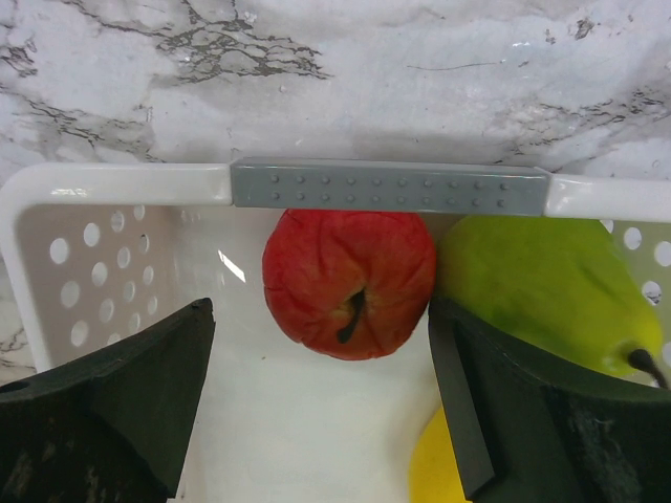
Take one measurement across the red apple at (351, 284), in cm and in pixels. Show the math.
Real size ≈ 5.8 cm
Endpoints: (263, 282), (433, 287)
Size in the image = √((433 - 263)² + (287 - 282)²) = 170 px
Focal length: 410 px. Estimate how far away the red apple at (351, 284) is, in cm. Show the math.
Depth = focal length · real size / size in the image = 410 · 5.8 / 170 = 14.0 cm
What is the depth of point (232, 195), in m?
0.10
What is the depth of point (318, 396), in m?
0.23
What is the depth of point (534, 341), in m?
0.12
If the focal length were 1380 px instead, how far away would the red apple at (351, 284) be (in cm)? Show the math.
Depth = focal length · real size / size in the image = 1380 · 5.8 / 170 = 47.1 cm
